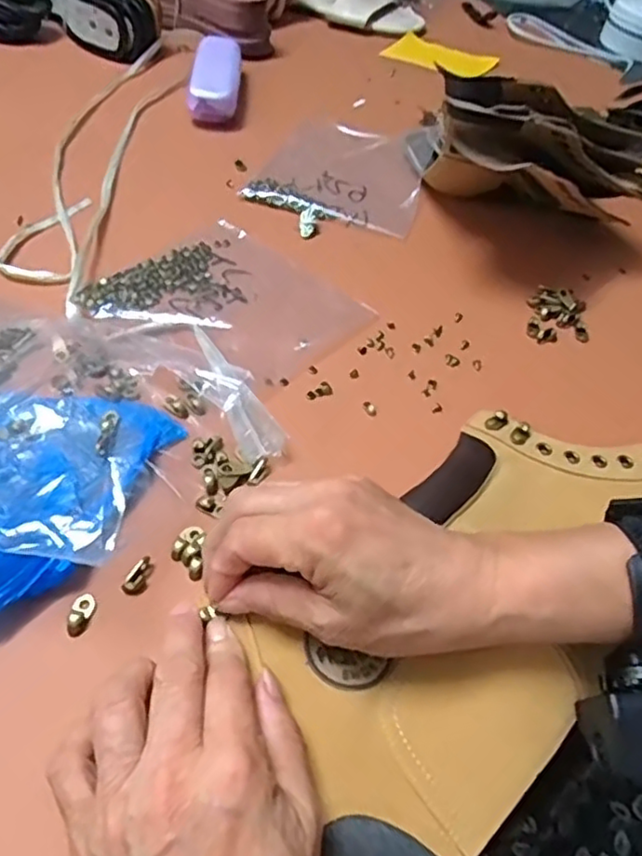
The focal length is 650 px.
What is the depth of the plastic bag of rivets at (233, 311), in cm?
42.8
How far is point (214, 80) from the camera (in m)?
0.616
